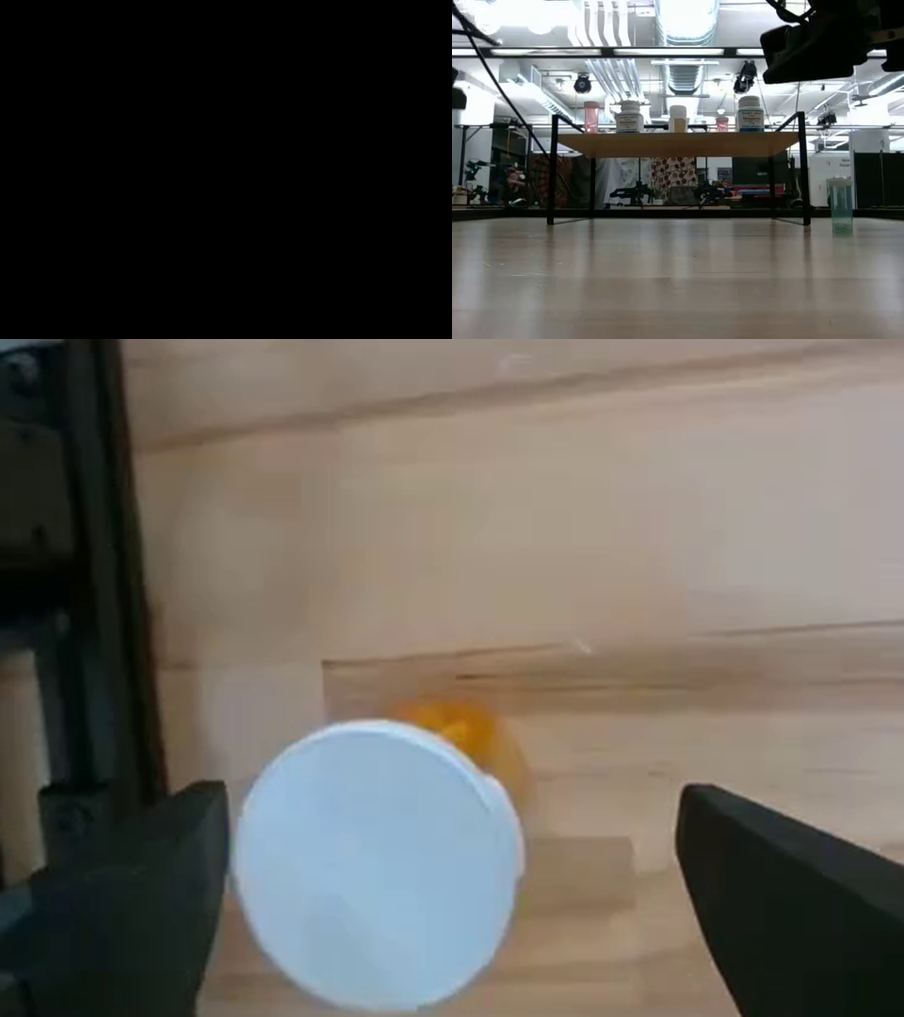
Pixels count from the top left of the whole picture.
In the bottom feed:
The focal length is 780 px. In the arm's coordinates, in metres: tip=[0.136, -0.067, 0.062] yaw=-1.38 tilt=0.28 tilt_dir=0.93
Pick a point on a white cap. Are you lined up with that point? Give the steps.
White cap: pixel (379, 865)
Going straight down, the gripper lands at: (464, 795)
Gap right in the picture ≈ -0.014 m
Gap up in the picture ≈ -0.014 m
Picture right, in the arm's axes = (cos(yaw), sin(yaw)) = (cos(-1.38), sin(-1.38)) = (0.190, -0.982)
Picture up, in the arm's axes = (-sin(yaw), cos(yaw)) = (0.982, 0.190)
Move = gap right × picture right + gap up × picture up = -0.014 × (0.190, -0.982) + (-0.014) × (0.982, 0.190) = (-0.016, 0.011) m
New position = tip + move = (0.136, -0.067) + (-0.016, 0.011) = (0.120, -0.056) m
Length of the move = √((-0.016)² + 0.011²) = 0.019 m
Lined up (within 0.02 m)? 0.019 < 0.02, so yes
